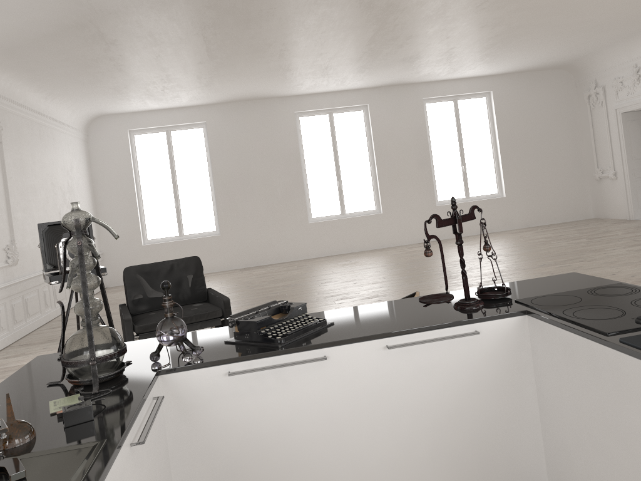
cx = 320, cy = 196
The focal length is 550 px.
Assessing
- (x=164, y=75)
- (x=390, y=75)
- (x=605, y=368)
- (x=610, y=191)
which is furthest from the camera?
(x=610, y=191)

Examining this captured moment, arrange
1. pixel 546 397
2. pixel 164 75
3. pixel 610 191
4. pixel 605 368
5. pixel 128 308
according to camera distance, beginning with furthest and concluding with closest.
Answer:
pixel 610 191, pixel 164 75, pixel 128 308, pixel 546 397, pixel 605 368

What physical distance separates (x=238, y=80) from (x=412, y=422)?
918cm

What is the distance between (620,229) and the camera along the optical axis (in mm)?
11068

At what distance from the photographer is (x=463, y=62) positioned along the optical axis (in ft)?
38.0

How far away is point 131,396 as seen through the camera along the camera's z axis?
1775mm

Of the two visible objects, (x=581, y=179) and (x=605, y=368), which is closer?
(x=605, y=368)

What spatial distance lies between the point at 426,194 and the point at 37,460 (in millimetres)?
12422

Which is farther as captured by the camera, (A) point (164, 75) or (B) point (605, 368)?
(A) point (164, 75)

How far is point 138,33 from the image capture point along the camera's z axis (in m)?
7.16

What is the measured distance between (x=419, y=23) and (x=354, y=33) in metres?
0.98

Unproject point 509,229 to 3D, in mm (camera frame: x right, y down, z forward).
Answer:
(4657, 819, 13608)

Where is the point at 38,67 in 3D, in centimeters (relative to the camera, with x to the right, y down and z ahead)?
(-413, -188, 811)

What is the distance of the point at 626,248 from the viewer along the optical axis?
8.73 meters

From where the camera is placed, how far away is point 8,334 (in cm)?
731

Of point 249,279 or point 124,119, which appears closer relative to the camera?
point 249,279

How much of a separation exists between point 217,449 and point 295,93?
437 inches

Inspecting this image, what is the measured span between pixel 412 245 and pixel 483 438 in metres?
10.9

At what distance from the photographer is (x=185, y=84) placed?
409 inches

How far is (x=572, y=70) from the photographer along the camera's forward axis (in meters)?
13.7

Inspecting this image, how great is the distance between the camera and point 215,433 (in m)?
2.07

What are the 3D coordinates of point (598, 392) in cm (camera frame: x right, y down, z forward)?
(91, 64, 181)

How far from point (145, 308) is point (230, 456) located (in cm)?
384
